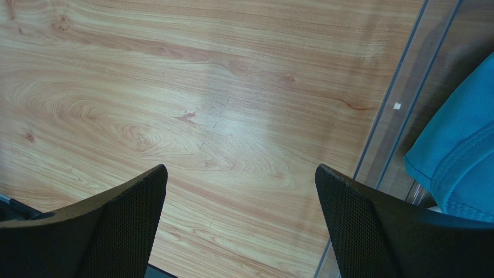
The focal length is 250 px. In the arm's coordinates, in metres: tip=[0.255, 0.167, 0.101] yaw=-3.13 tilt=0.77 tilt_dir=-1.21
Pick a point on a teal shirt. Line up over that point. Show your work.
Teal shirt: at (458, 151)
Where the gripper would land: (274, 140)
Error right in the picture ≈ 0.124 m
Error up in the picture ≈ 0.008 m, ignoring height (the point only appears below the landing spot because of the viewpoint)
Picture right, in the arm's axes = (cos(yaw), sin(yaw)) = (cos(-3.13), sin(-3.13)) = (-1.000, -0.012)
Picture up, in the arm's axes = (-sin(yaw), cos(yaw)) = (0.012, -1.000)
Move = error right × picture right + error up × picture up = 0.124 × (-1.000, -0.012) + 0.008 × (0.012, -1.000) = (-0.124, -0.009) m
Goal = tip + move = (0.255, 0.167) + (-0.124, -0.009) = (0.131, 0.158) m
Distance to move = √((-0.124)² + (-0.009)²) = 0.124 m
Lined up before the move (within 0.02 m)? 0.124 ≥ 0.02, so no
